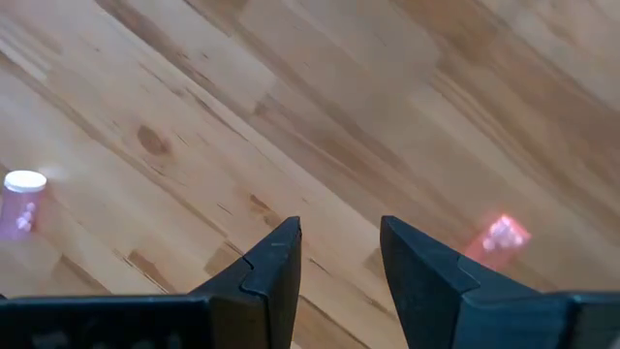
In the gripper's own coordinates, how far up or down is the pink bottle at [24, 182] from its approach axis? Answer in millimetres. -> It's 48 mm down in the gripper's frame.
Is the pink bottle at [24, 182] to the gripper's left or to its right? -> Left, no doubt.
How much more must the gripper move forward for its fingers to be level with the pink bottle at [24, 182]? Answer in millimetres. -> Roughly 159 mm.
